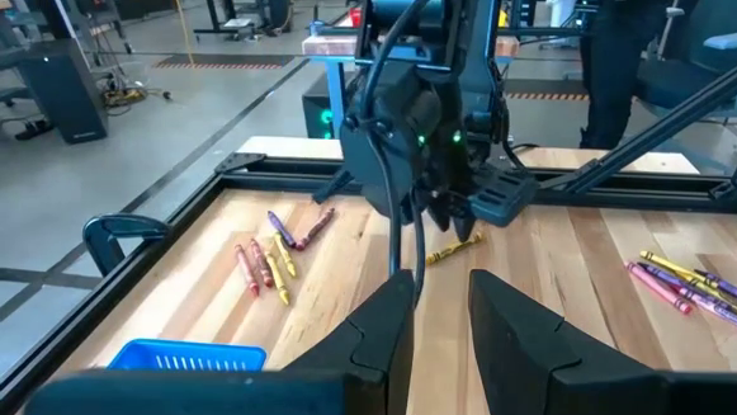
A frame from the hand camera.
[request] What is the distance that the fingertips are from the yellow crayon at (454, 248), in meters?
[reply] 0.384 meters
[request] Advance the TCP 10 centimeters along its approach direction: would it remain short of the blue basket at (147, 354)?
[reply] Yes
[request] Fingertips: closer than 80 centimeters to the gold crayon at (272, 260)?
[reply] Yes
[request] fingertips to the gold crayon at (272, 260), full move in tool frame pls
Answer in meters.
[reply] Left 0.169 meters / down 0.152 meters / forward 0.333 meters
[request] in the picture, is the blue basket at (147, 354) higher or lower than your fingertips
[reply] Lower
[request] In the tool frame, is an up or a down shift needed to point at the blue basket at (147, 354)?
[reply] Down
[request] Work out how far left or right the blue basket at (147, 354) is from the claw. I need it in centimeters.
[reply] Left 21.4 centimeters
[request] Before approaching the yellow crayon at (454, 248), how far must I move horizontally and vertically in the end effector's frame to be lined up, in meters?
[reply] Right 0.044 meters / down 0.144 meters
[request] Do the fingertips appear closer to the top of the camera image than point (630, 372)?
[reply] Yes
